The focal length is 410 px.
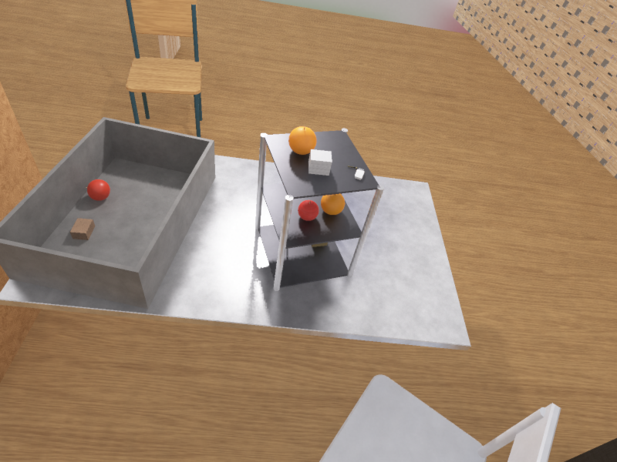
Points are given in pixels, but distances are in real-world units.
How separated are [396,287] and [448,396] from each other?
0.894 meters

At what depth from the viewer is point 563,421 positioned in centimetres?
188.5

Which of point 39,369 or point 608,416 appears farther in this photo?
point 608,416

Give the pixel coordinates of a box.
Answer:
(82, 229)

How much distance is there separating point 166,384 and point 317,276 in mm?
937

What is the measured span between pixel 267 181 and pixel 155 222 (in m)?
0.447

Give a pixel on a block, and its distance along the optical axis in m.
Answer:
(319, 162), 1.027 m

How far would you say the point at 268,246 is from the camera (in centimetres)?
135.4

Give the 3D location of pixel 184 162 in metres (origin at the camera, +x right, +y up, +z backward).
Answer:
(-0.459, 0.253, -1.516)

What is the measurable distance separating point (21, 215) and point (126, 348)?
0.912 meters

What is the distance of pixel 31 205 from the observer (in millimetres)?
1155

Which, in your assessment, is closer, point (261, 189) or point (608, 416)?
point (261, 189)

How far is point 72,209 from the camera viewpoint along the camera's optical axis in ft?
4.426

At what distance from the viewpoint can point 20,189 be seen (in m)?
1.648

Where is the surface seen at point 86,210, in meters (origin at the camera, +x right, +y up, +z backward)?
(-0.736, 0.068, -1.356)

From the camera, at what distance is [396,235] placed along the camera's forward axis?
1.483 metres

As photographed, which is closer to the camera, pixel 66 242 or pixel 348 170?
pixel 348 170

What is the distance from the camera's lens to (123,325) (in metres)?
1.907

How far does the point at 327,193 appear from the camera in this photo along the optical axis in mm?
1009
